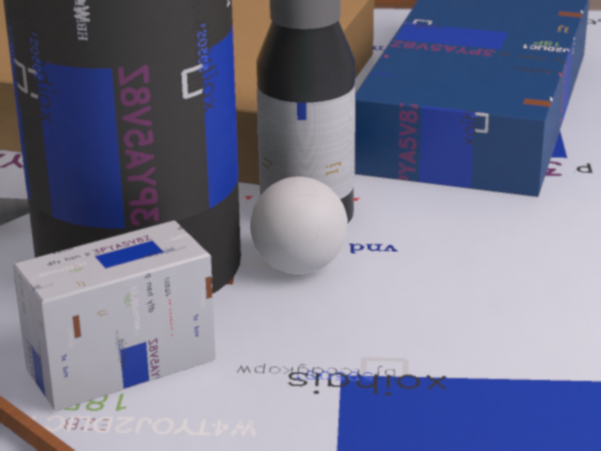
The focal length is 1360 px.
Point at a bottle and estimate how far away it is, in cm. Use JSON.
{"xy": [307, 98], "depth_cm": 57.4}
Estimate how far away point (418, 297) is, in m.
0.558
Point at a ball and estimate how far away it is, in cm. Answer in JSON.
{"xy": [299, 225], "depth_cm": 55.0}
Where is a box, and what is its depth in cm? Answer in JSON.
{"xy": [471, 94], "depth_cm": 64.1}
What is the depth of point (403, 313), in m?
0.548
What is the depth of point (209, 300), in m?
0.506
